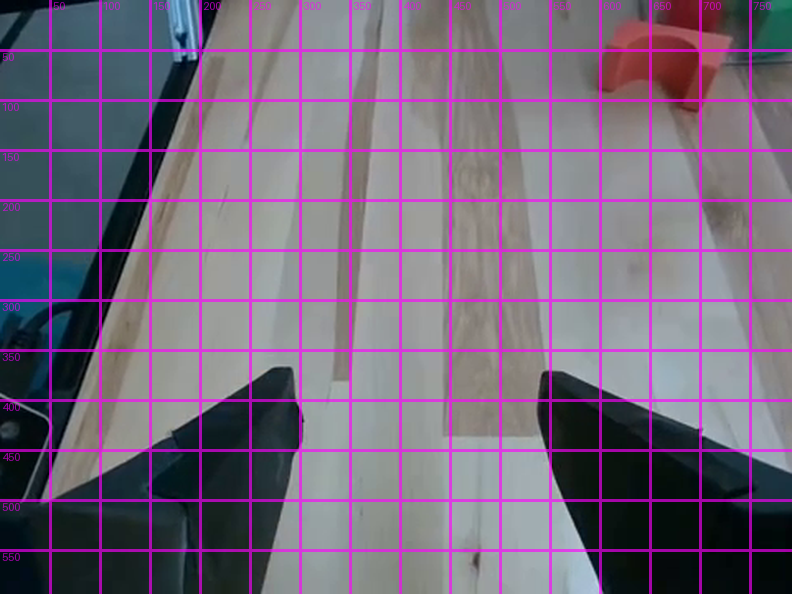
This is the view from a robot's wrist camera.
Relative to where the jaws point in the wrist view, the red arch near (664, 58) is 7.8 cm up.
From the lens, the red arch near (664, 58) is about 31.4 cm away.
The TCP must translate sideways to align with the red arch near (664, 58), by 16.0 cm right.
